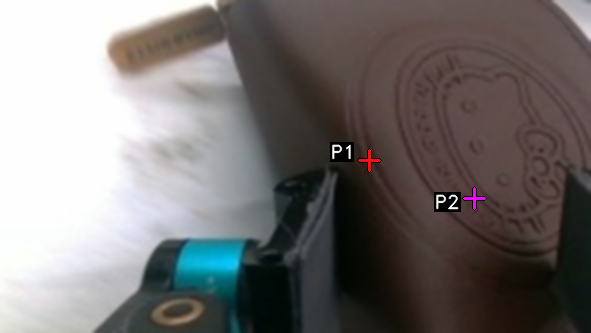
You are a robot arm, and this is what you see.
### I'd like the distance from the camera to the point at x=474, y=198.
0.10 metres

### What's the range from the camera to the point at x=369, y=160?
0.10 metres

